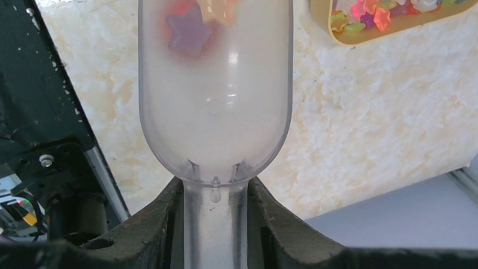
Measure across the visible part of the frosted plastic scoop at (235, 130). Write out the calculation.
Physical size ≈ 5.6 cm
Opposite edges: (143, 130), (287, 130)
Size in pixels = 287 − 143 = 144 px
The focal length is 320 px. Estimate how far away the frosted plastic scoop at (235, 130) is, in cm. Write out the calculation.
Distance = focal length × physical size ÷ size in pixels = 320 × 5.6 ÷ 144 = 12.4 cm
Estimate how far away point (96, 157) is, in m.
0.357
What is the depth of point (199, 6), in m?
0.115
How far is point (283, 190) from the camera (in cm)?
53.4
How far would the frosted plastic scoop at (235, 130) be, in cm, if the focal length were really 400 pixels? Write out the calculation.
Distance = focal length × physical size ÷ size in pixels = 400 × 5.6 ÷ 144 = 15.6 cm
